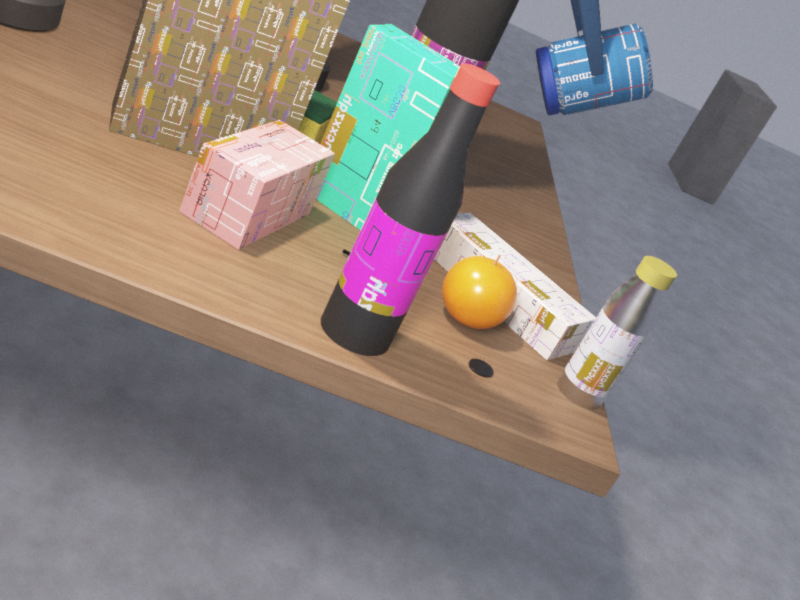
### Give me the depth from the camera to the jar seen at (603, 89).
1146 millimeters

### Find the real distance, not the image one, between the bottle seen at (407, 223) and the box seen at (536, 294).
224 millimeters

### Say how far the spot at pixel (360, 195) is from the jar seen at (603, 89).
368 millimeters

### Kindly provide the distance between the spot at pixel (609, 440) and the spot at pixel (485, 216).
369 millimeters

